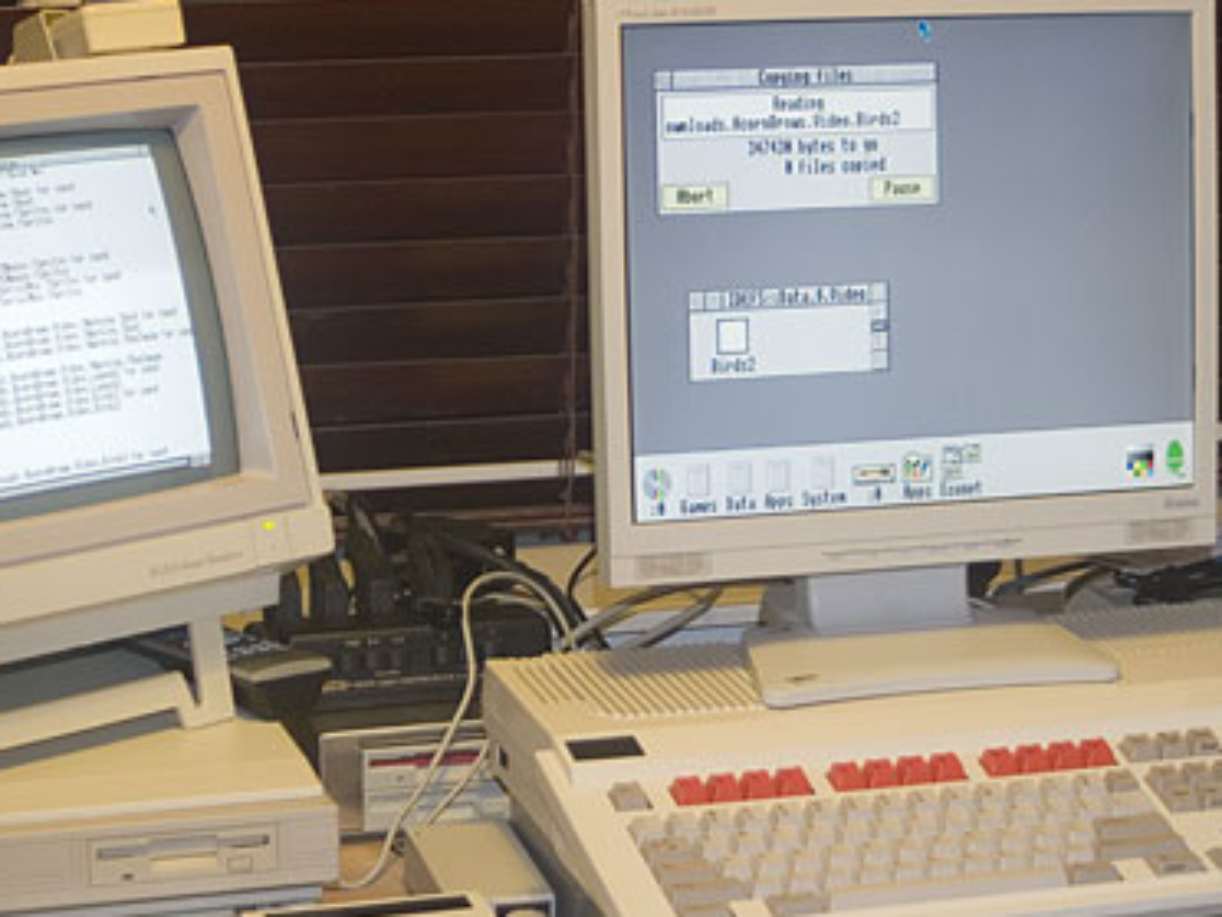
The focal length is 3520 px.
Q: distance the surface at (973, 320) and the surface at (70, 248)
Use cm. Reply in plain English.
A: distance from the surface at (973, 320) to the surface at (70, 248) is roughly 51.7 cm
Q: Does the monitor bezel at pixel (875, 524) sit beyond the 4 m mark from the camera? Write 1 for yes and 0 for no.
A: 0
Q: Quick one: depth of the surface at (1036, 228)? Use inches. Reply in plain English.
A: The estimated depth of the surface at (1036, 228) from the camera is 79.7 in.
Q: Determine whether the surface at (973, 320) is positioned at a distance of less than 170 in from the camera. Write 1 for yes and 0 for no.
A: 1
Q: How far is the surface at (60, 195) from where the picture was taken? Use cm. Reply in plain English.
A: The surface at (60, 195) appears at a camera distance of 194.9 cm.
